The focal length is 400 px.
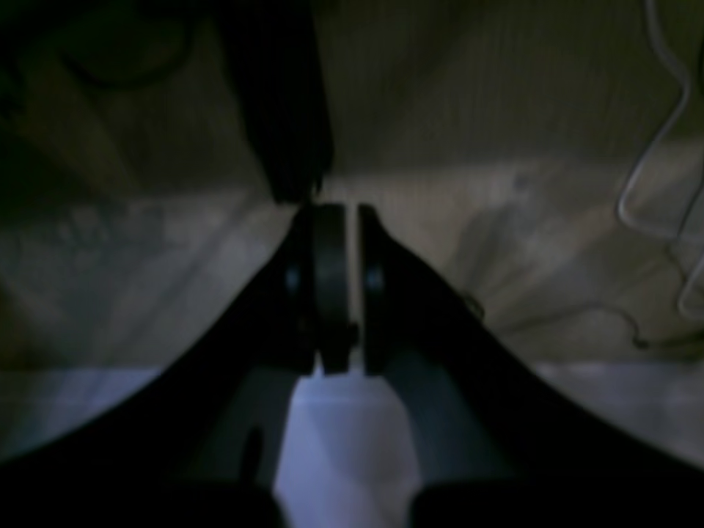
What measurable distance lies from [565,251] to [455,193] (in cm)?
27.3

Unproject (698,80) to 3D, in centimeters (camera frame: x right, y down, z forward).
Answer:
(49.1, -26.0, 56.6)

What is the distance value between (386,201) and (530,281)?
37.9cm

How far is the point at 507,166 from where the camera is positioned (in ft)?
2.224

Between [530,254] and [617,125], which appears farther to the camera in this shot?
[530,254]

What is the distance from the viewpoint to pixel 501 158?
66.7 cm

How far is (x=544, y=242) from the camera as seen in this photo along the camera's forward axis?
2.579ft

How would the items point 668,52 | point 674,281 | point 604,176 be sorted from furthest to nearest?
point 674,281 > point 604,176 > point 668,52

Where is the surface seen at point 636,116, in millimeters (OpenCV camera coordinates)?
(433, -224, 611)

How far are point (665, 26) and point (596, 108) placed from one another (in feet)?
0.395

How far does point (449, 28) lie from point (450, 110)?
111 mm

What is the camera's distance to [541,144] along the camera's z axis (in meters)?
0.648

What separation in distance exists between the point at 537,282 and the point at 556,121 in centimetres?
36.7

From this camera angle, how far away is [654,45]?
1.772 ft

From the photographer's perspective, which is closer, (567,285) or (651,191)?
(651,191)

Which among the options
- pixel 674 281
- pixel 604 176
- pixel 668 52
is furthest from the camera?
pixel 674 281

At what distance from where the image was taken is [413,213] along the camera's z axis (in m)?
0.751

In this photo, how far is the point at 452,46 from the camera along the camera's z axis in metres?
0.554

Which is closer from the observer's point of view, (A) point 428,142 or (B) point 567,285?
(A) point 428,142

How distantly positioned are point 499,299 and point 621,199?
313mm

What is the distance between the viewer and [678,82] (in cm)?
57.1

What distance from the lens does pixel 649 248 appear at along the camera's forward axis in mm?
786

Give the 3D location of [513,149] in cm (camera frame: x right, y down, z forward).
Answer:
(26.3, -18.6, 65.6)
